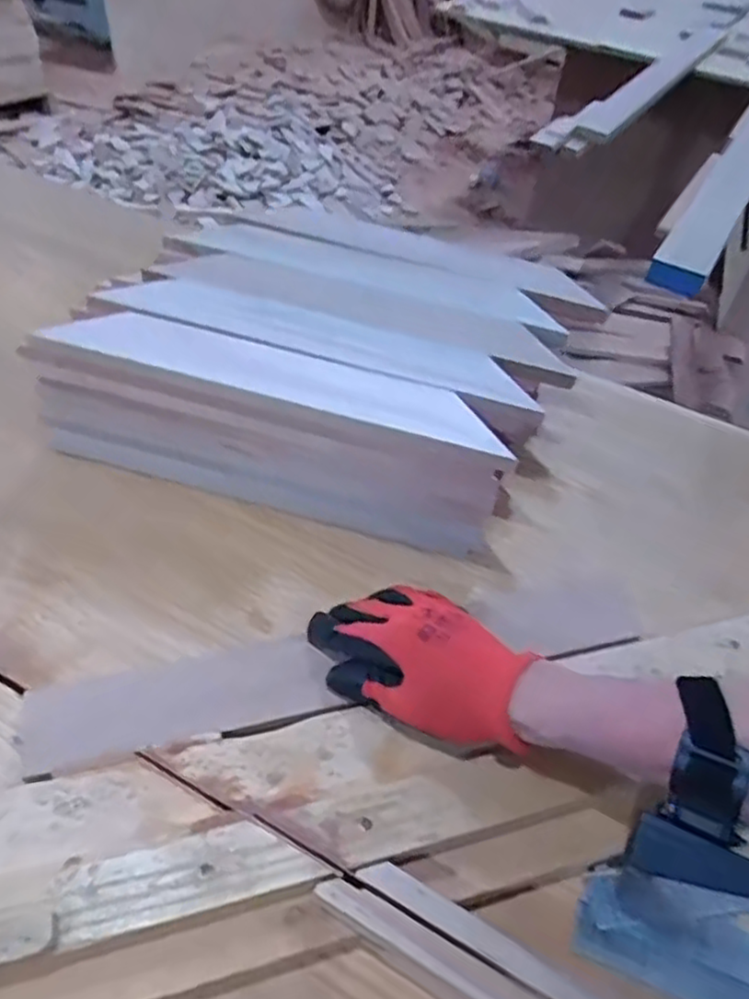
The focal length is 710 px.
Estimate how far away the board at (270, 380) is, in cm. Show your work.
Endpoints: (32, 333), (512, 454)
Actual size: about 38.7 cm
Size in pixels = sqrt((512 - 32)^2 + (454 - 333)^2) = 495 px
Depth = focal length * actual size / size in pixels = 710 * 38.7 / 495 = 55.5 cm
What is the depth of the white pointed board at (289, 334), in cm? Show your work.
Endpoints: (104, 290), (540, 410)
Actual size: about 37.6 cm
Size in pixels = sqrt((540 - 104)^2 + (410 - 290)^2) = 452 px
Depth = focal length * actual size / size in pixels = 710 * 37.6 / 452 = 59.1 cm
